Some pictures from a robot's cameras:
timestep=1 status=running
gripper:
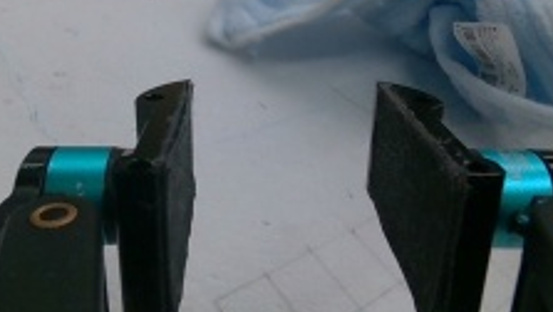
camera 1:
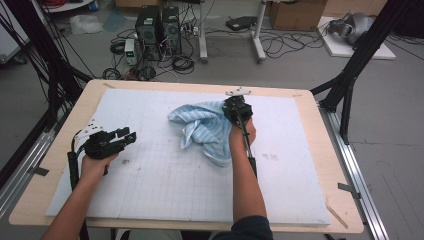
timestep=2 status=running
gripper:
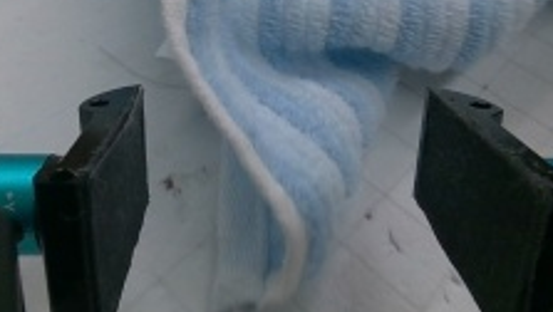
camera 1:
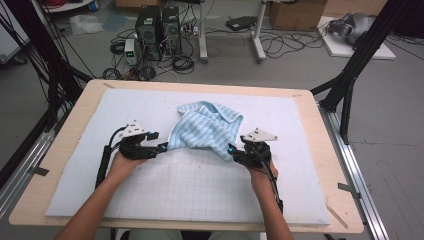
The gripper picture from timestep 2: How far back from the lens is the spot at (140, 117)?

The depth is 4 inches.

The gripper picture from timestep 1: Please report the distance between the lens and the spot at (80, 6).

The spot at (80, 6) sits about 10 inches away.

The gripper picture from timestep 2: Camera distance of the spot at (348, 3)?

I'd estimate 6 inches.

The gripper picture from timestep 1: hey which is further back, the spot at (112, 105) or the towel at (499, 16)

the towel at (499, 16)

